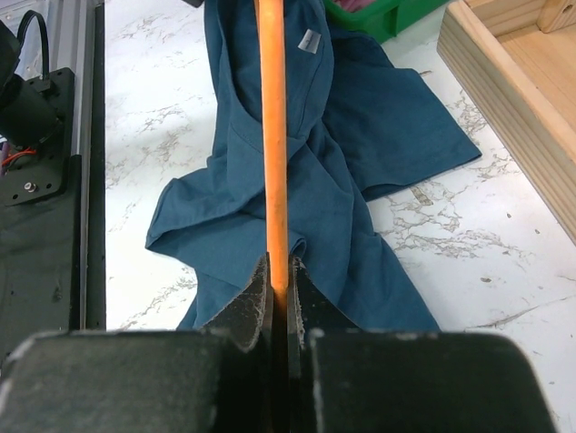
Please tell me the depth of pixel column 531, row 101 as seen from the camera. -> It's roughly 27.1 cm from the lens.
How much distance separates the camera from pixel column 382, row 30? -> I'd estimate 37.2 cm.
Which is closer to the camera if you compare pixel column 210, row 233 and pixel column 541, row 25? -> Pixel column 210, row 233 sits closer.
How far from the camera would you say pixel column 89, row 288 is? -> Approximately 33.8 cm.
